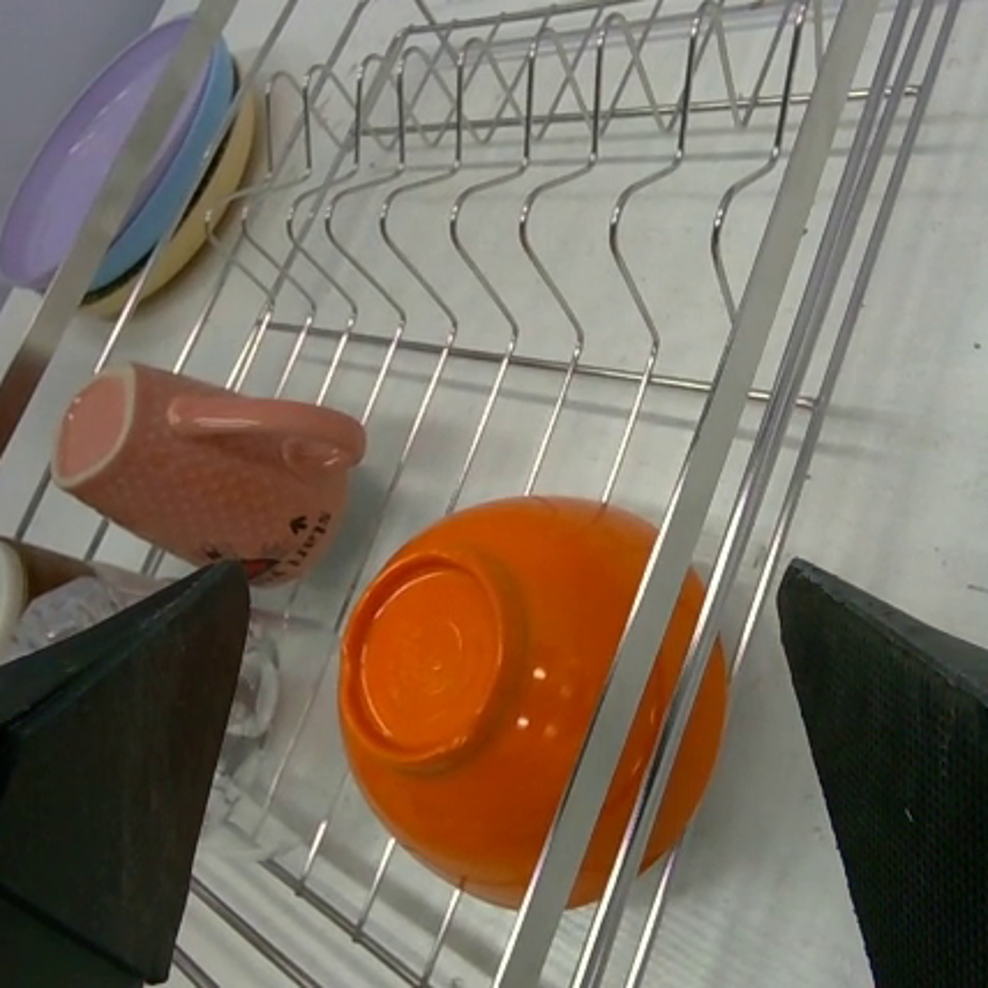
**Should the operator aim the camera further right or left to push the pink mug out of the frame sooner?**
right

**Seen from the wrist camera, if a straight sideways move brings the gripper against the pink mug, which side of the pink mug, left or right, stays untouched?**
left

